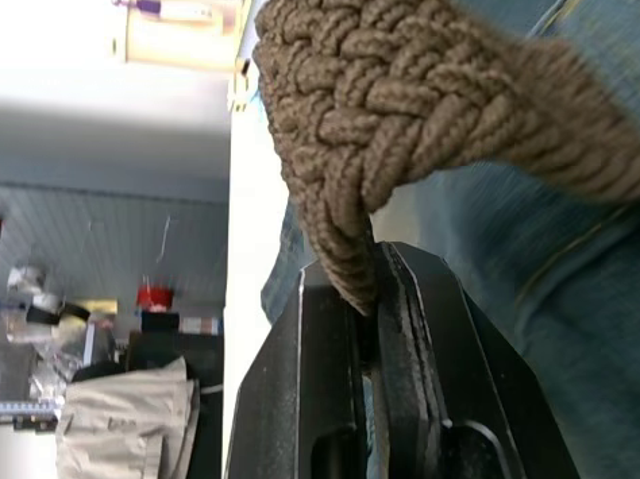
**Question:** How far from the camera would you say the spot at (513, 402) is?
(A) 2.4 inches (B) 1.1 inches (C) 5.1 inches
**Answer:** A

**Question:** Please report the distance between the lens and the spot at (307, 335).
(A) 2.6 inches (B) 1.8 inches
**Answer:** A

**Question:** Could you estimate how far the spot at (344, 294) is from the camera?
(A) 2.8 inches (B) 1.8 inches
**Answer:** A

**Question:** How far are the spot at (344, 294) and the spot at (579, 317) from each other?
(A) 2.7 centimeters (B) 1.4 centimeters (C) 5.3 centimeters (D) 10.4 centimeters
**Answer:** C

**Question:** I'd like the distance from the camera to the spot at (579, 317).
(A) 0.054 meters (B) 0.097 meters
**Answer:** B

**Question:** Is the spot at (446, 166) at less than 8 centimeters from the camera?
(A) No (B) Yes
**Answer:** B

